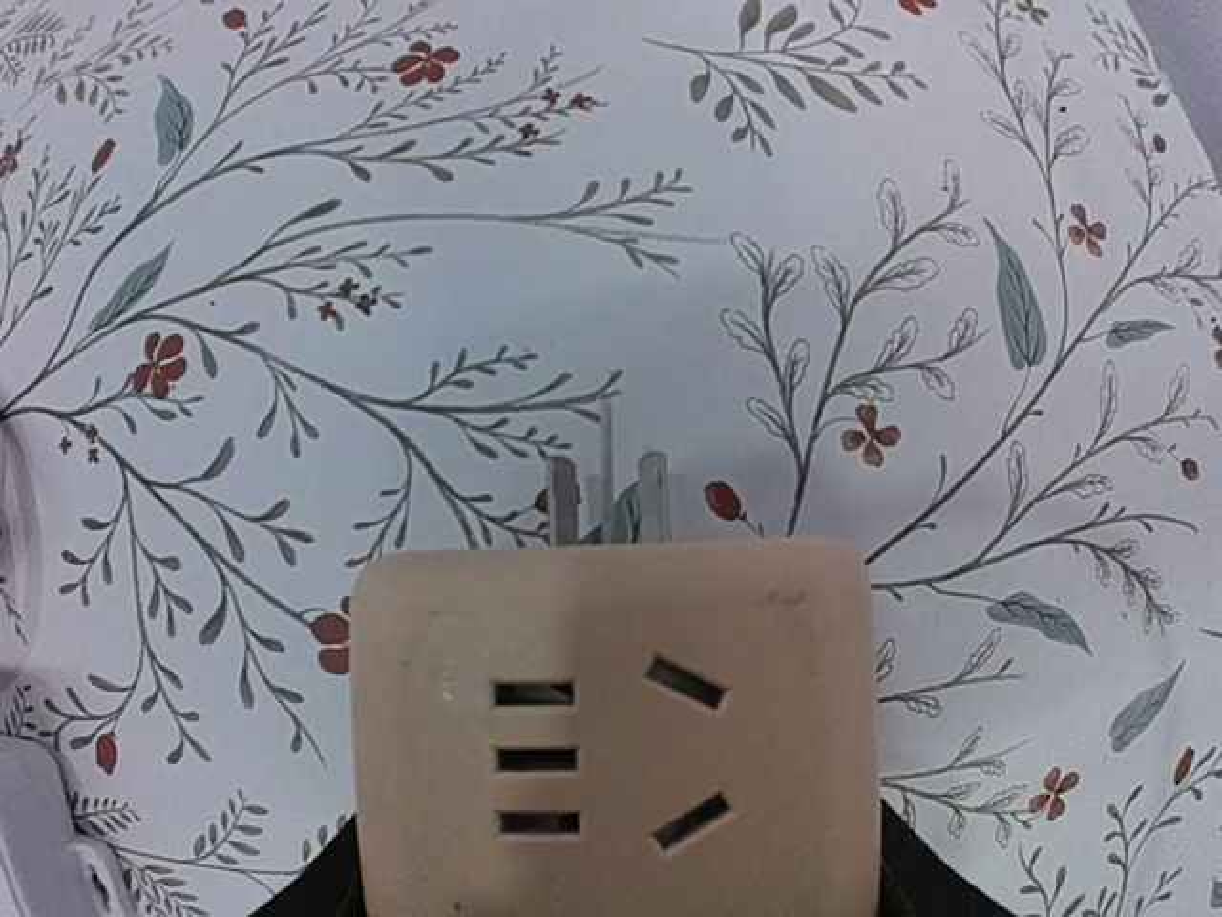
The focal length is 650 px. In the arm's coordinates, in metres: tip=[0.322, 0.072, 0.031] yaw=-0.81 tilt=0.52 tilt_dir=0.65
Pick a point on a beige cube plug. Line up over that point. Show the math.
Beige cube plug: pixel (604, 730)
Going straight down, the gripper lands at: (612, 741)
Offset right in the picture ≈ -0.004 m
Offset up in the picture ≈ 0.025 m
Picture right, in the arm's axes = (cos(yaw), sin(yaw)) = (cos(-0.81), sin(-0.81)) = (0.689, -0.724)
Picture up, in the arm's axes = (-sin(yaw), cos(yaw)) = (0.724, 0.689)
Move = offset right × picture right + offset up × picture up = -0.004 × (0.689, -0.724) + 0.025 × (0.724, 0.689) = (0.015, 0.020) m
Goal = tip + move = (0.322, 0.072) + (0.015, 0.020) = (0.337, 0.092) m
Length of the move = √(0.015² + 0.020²) = 0.025 m
Lined up to begin with (within 0.02 m)? 0.025 ≥ 0.02, so no
